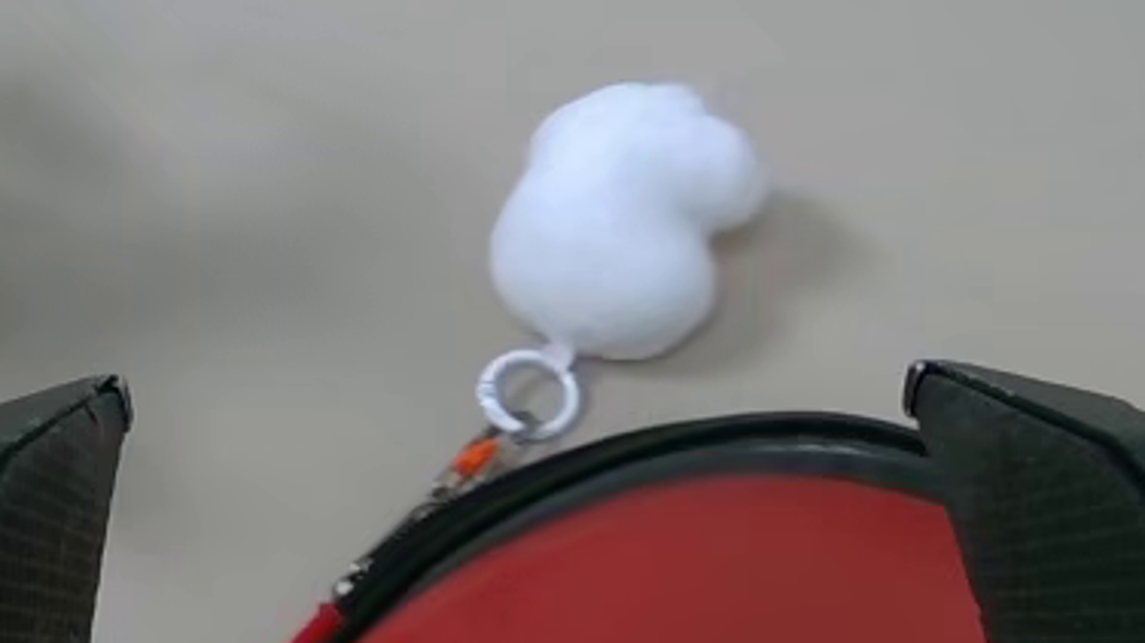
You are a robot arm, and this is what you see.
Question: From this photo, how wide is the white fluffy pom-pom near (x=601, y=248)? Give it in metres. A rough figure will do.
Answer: 0.04 metres

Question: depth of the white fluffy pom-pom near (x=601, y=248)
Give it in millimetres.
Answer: 248 millimetres

